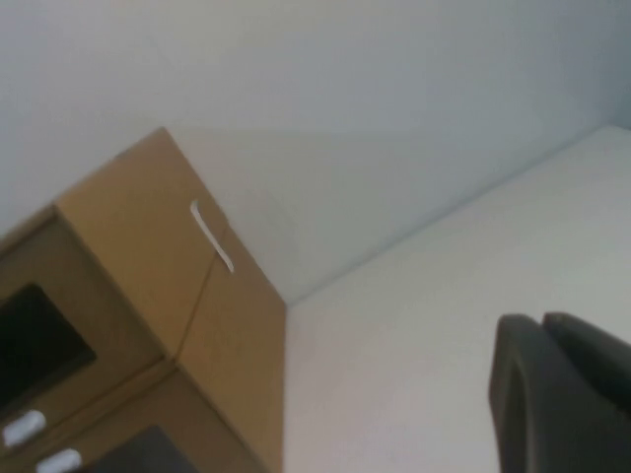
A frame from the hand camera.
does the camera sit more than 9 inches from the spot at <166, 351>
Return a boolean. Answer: true
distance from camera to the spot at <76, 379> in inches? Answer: 17.8
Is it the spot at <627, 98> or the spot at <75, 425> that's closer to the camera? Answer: spot at <75, 425>
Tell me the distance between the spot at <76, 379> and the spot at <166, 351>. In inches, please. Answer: 3.0
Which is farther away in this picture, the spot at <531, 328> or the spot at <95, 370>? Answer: spot at <95, 370>
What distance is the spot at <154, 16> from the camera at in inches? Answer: 25.4
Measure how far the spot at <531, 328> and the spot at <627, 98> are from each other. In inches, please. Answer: 27.4
